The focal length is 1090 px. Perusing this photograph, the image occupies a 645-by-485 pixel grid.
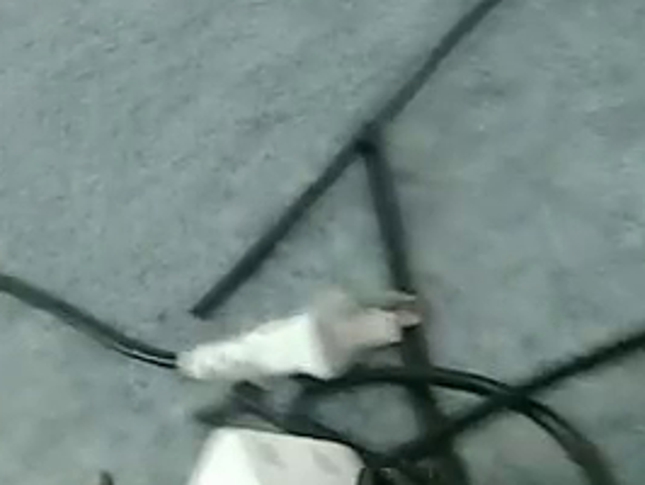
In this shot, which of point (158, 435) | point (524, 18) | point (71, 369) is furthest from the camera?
point (524, 18)

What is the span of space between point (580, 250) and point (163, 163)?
12.3 cm

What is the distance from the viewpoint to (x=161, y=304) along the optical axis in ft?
0.889

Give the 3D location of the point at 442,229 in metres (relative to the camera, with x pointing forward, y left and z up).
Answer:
(0.256, -0.028, 0.003)

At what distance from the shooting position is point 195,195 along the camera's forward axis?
0.963 ft

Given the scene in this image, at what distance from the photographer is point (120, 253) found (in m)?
0.288

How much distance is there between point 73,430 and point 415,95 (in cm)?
12.2

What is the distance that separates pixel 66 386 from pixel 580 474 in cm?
12.5

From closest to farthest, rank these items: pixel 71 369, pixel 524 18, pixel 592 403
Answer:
pixel 592 403, pixel 71 369, pixel 524 18

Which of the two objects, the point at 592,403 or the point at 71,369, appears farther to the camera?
the point at 71,369

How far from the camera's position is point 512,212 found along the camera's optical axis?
25.3cm

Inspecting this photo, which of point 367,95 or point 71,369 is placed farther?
point 367,95

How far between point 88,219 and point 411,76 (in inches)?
3.79

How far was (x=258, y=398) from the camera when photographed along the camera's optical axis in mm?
229

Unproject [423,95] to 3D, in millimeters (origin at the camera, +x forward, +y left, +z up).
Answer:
(289, -26, 38)

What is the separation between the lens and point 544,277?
0.782ft

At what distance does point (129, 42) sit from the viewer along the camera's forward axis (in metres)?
0.354

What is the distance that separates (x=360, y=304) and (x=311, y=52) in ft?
0.351

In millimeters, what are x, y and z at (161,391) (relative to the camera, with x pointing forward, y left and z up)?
(252, 38, -35)

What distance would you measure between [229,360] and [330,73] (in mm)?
103

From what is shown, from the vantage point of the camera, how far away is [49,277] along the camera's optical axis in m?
0.291

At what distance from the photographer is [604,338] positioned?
22.4 centimetres
